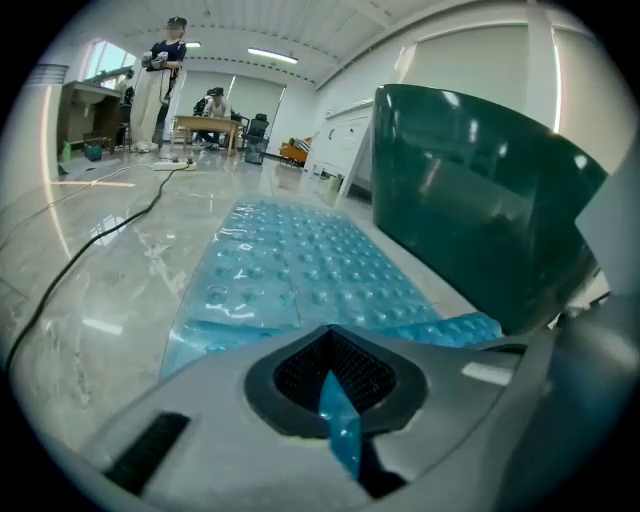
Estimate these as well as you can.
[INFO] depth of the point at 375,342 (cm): 8
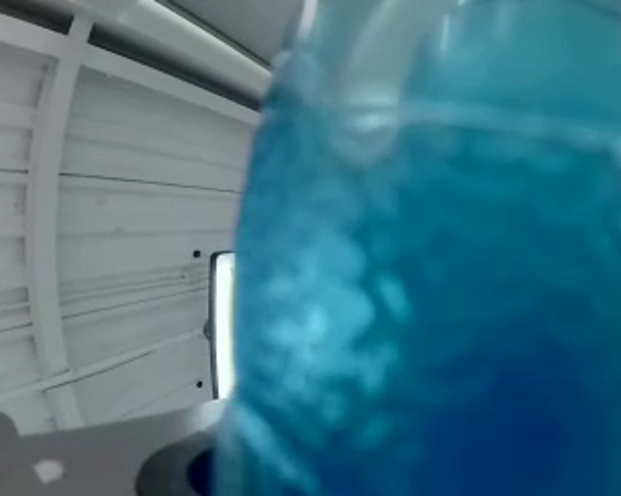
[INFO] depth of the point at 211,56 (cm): 176
